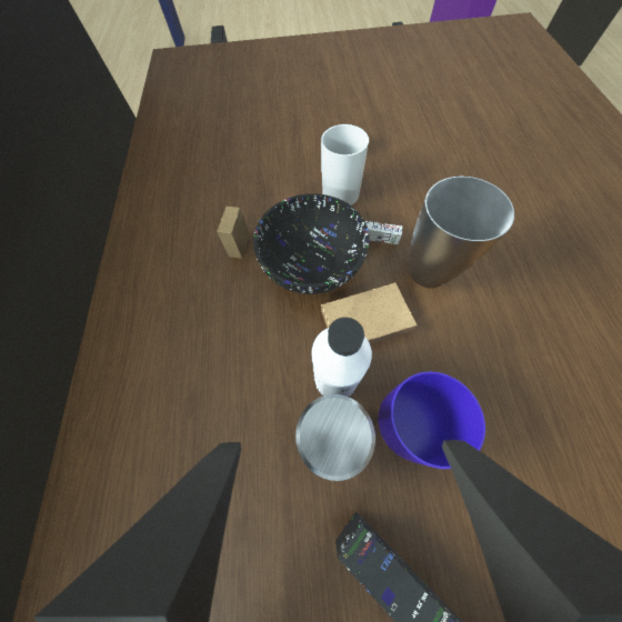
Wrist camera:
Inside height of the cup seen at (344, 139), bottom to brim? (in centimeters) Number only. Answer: 10.3
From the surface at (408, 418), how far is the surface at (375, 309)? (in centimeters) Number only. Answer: 14.9
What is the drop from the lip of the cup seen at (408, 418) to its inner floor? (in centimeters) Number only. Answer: 7.7
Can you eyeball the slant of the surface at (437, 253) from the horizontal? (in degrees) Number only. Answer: 86
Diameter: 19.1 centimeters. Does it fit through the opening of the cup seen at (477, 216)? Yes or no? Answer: no
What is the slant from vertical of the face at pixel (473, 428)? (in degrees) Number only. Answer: 0
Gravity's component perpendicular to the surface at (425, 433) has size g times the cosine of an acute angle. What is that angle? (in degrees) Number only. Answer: 0
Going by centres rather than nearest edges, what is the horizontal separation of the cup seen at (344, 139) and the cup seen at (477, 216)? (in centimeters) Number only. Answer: 21.8
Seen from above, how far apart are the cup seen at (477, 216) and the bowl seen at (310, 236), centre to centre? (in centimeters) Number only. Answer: 18.8
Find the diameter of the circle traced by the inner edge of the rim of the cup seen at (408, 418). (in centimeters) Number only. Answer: 8.9
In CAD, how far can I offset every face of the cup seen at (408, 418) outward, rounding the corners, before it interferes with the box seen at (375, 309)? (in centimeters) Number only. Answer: 6.8
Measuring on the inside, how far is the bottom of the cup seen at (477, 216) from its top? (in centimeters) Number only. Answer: 13.4
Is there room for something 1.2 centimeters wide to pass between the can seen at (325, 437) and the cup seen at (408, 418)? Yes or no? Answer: yes
